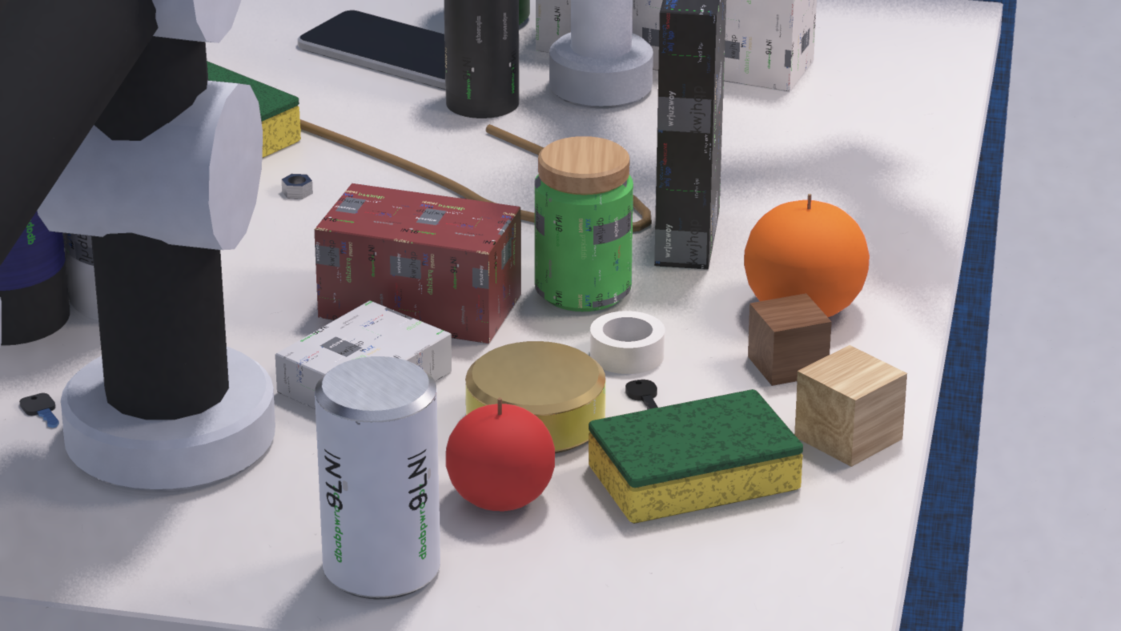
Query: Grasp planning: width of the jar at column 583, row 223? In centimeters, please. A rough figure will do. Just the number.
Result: 6
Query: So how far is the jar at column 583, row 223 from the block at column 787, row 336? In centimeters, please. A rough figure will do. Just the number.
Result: 16
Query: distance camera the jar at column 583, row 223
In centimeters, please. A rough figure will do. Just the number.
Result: 184
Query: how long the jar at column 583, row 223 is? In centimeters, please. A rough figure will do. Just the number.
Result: 11
